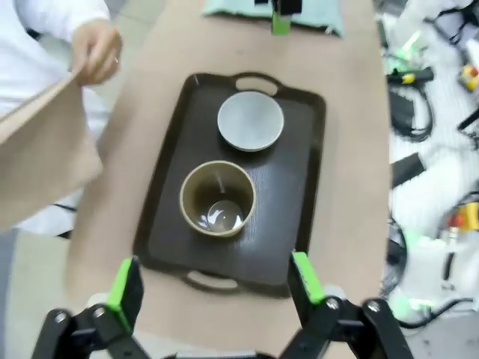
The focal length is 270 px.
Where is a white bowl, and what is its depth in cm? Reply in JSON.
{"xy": [250, 116], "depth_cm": 49.8}
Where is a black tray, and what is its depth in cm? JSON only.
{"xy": [251, 258], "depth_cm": 44.6}
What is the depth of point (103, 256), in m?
0.453
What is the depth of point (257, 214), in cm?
46.7
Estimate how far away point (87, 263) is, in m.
0.449
